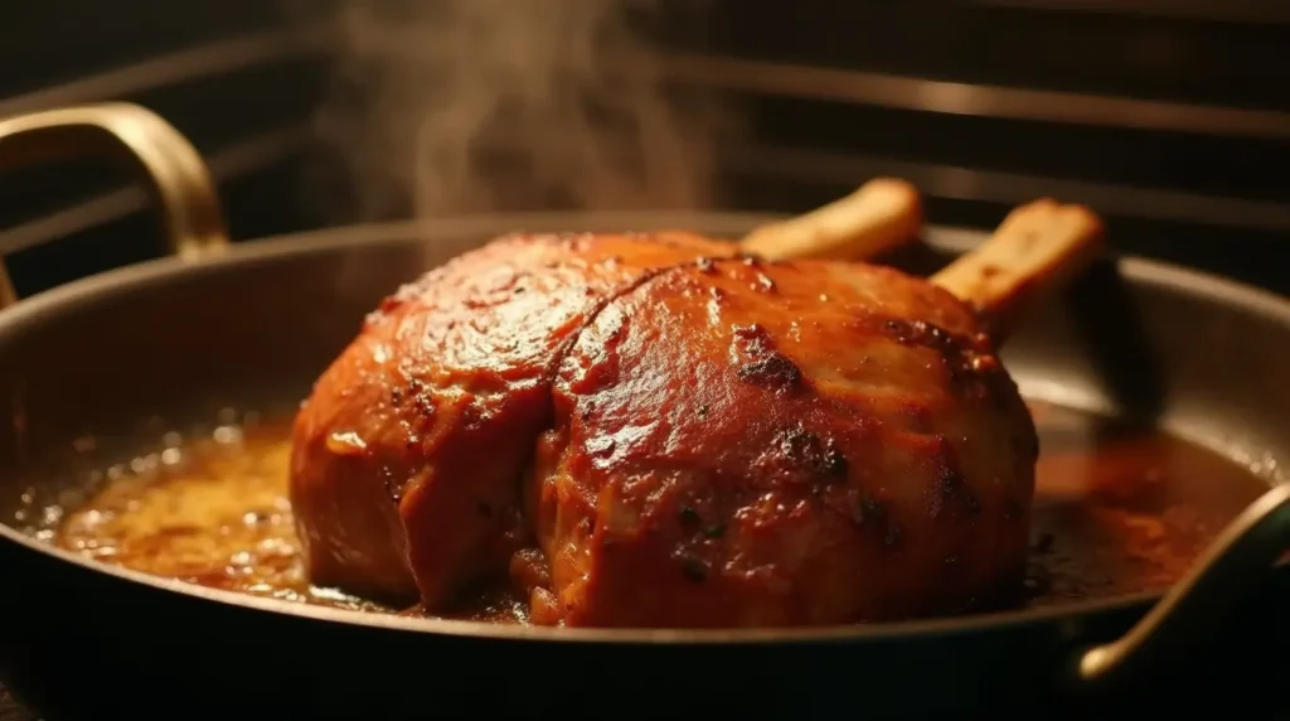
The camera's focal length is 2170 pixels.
The depth at the surface at (685, 385) is 44.2 centimetres.
Straight-line distance, the exposed bone @ (845, 226) to the browned meat @ (667, 440): 18.3 centimetres.
Between the browned meat @ (667, 440) and the exposed bone @ (845, 226), the one that comes first in depth is the browned meat.
